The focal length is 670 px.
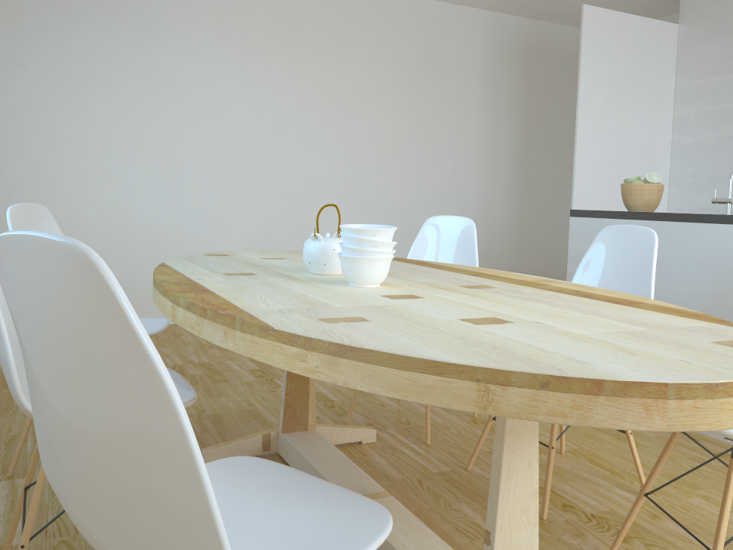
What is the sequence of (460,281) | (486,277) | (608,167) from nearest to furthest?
(460,281) → (486,277) → (608,167)

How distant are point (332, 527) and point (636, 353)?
0.53 metres

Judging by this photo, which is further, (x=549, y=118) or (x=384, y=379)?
(x=549, y=118)

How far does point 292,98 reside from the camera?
5.16m

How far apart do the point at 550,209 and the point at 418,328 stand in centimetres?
554

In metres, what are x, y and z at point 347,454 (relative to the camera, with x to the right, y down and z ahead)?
(-0.07, 0.67, 2.55)

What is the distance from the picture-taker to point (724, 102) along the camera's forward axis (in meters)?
4.72

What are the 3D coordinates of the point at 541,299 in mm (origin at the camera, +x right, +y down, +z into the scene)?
(426, 58, 1629)

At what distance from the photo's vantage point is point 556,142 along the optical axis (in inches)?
250

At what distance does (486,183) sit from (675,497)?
4084 millimetres

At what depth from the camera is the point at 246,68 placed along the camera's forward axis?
16.3ft

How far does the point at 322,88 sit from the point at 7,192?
239cm

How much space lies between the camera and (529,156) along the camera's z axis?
623cm

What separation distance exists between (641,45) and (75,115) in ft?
13.5

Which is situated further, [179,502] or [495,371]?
[495,371]

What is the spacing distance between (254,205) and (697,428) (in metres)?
4.49

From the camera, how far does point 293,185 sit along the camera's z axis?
525cm

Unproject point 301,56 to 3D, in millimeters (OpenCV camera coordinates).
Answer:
(-512, -1717, 5154)

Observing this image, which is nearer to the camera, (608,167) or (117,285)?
(117,285)

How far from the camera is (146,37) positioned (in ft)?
15.2

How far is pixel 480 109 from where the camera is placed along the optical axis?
593 cm

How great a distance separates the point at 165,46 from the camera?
4708mm

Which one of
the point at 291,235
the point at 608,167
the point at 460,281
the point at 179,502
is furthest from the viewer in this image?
the point at 291,235
